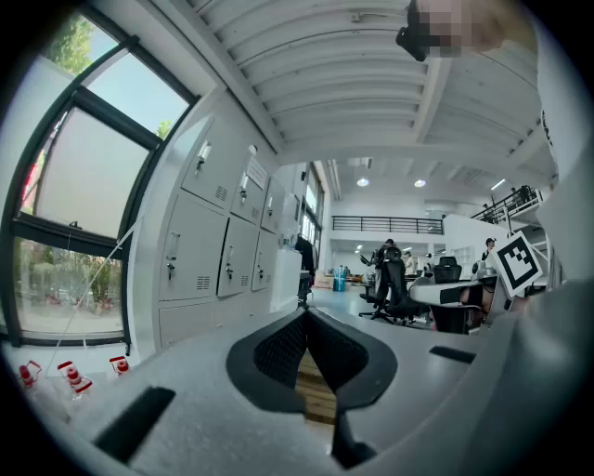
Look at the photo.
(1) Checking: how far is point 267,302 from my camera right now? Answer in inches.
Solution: Roughly 43.6 inches from the viewpoint.
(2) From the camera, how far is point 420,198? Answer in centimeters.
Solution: Estimated at 496.6 centimeters.
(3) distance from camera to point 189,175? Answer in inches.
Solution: Maybe 18.7 inches.
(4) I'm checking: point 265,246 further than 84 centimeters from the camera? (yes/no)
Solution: yes
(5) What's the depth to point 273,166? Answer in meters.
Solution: About 1.889 meters from the camera.
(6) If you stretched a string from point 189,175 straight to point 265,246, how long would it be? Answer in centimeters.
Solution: 70.5 centimeters
